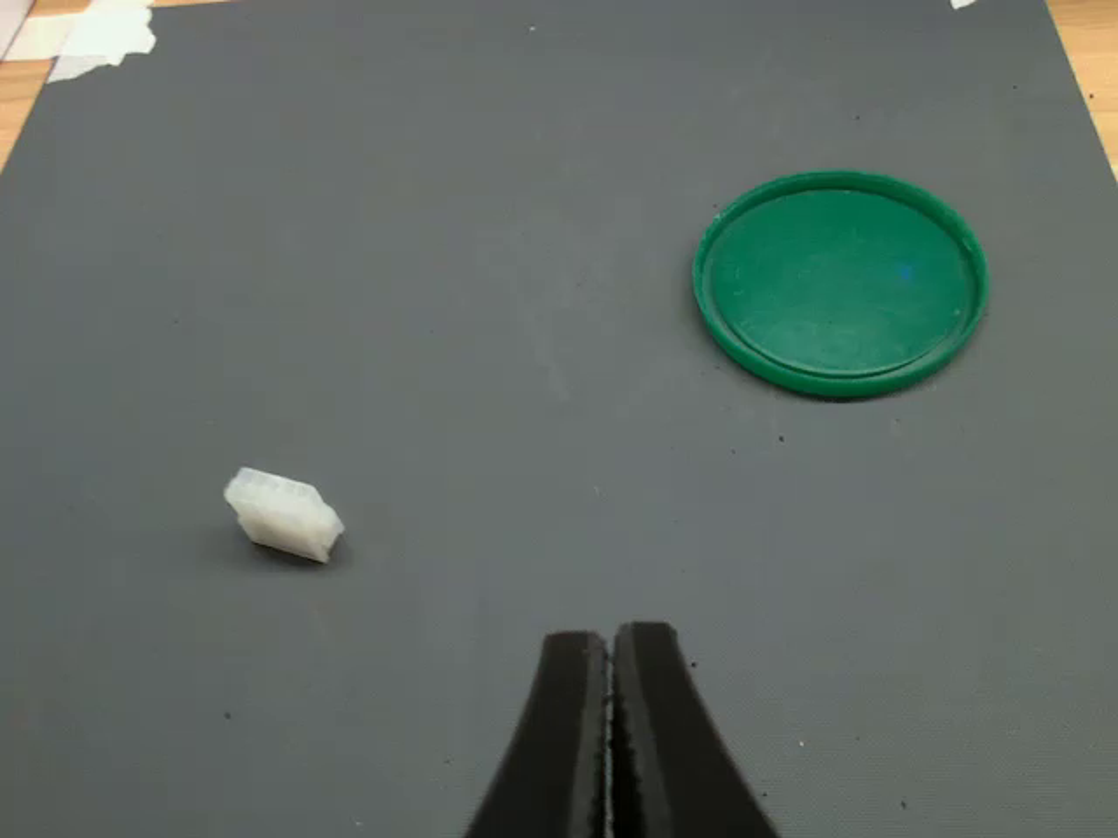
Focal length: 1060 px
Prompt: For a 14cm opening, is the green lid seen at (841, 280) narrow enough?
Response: Yes

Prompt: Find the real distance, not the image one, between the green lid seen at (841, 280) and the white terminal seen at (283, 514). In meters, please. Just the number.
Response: 0.180

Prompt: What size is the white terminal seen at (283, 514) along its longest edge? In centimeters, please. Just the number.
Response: 3.3

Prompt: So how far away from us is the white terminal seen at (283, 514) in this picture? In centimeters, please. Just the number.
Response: 28.4

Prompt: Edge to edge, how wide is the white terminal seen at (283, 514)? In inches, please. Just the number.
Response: 0.8

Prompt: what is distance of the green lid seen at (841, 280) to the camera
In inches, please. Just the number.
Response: 13.0

